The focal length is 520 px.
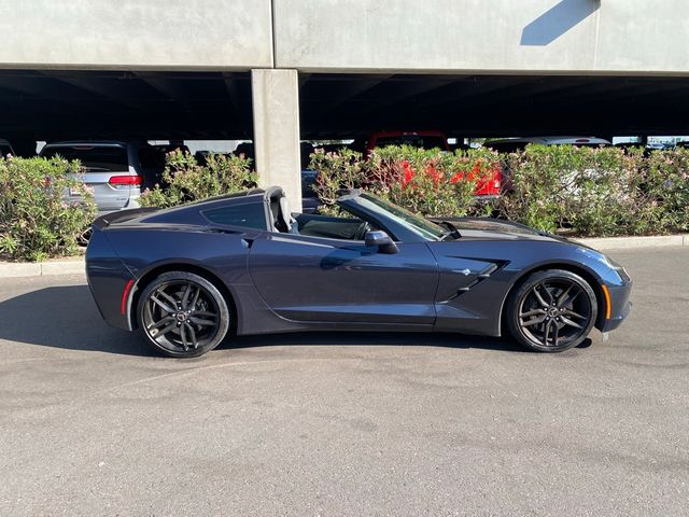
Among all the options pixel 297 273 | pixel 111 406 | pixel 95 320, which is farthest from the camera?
pixel 95 320

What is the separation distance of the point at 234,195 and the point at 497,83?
11.1 metres

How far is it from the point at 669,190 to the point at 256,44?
283 inches

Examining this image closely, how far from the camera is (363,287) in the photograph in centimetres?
406

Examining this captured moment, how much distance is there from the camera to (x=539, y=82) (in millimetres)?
13414

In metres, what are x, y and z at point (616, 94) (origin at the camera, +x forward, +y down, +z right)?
(16.84, -5.35, 8.86)

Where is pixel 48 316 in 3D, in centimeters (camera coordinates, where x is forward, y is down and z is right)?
(525, 59, -300)

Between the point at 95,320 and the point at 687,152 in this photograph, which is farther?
the point at 687,152

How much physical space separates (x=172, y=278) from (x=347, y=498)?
2329 mm

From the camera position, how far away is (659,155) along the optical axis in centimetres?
858

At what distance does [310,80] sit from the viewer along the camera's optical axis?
39.8ft

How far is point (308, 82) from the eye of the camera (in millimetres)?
13555

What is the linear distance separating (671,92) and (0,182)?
18.2 metres

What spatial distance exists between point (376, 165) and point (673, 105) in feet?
60.1

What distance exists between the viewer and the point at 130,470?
2.72 meters

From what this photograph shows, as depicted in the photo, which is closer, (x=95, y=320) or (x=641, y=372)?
(x=641, y=372)

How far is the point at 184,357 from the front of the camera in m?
4.16

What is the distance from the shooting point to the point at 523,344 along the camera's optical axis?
415 cm

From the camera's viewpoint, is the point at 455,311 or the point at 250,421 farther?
the point at 455,311

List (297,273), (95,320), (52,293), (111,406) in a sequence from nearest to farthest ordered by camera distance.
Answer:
(111,406)
(297,273)
(95,320)
(52,293)

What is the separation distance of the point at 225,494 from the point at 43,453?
1.15m

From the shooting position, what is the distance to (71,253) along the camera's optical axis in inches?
298

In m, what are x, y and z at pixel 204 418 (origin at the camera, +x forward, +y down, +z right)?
(3.24, 1.00, -0.88)
